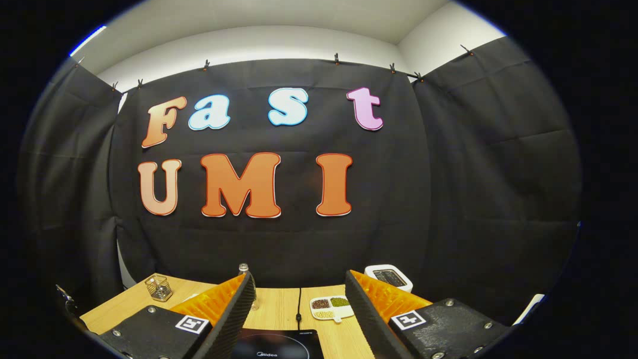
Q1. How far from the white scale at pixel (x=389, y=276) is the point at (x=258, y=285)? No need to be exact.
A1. 56 cm

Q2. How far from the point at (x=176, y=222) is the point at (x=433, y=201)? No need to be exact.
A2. 127 cm

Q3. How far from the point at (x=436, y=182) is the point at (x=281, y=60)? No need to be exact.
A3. 113 cm

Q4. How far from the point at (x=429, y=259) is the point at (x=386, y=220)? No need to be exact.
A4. 40 cm

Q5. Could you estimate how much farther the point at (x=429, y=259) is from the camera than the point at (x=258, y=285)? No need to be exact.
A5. 12 cm

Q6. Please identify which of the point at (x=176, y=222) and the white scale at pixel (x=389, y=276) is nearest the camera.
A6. The white scale at pixel (x=389, y=276)

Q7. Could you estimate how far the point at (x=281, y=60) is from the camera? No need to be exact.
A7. 87 cm

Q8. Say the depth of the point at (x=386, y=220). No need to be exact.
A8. 83 cm

